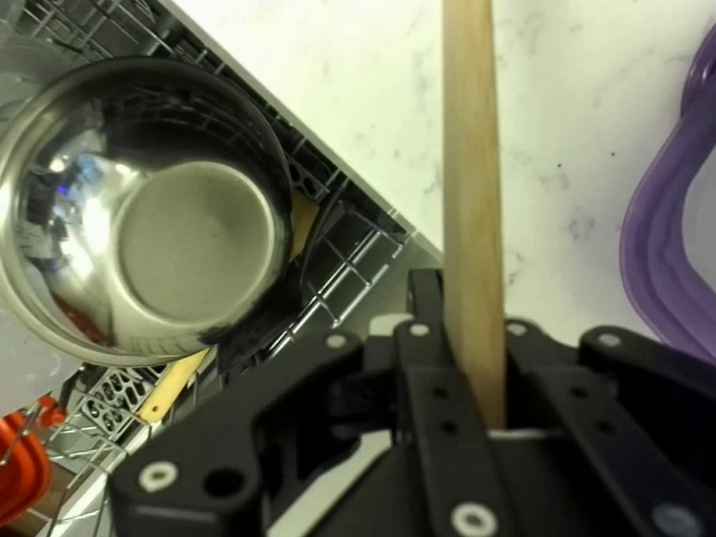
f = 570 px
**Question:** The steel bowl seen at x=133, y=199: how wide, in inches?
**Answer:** I'd estimate 10.6 in.

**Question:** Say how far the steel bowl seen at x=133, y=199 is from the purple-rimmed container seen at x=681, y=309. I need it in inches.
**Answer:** That's roughly 13.8 in.

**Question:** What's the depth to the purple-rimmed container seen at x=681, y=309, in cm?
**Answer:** Maybe 23.2 cm.

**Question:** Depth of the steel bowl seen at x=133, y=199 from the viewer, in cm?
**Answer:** About 42.0 cm from the camera.

